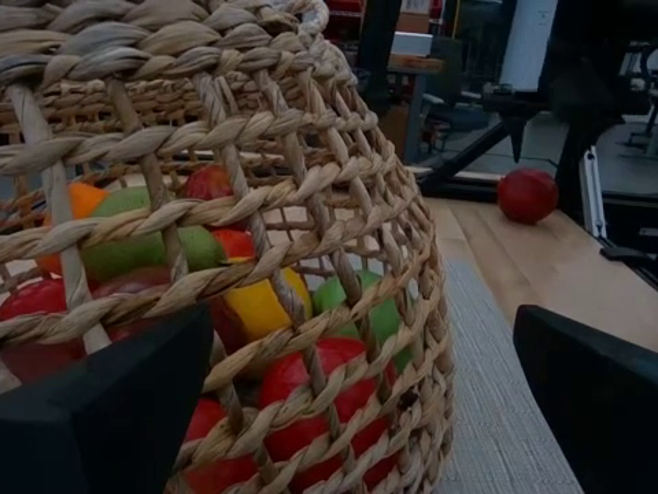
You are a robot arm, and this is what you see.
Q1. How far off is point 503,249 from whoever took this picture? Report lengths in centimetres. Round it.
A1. 59 cm

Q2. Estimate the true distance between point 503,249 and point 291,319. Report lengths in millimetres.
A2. 494 mm

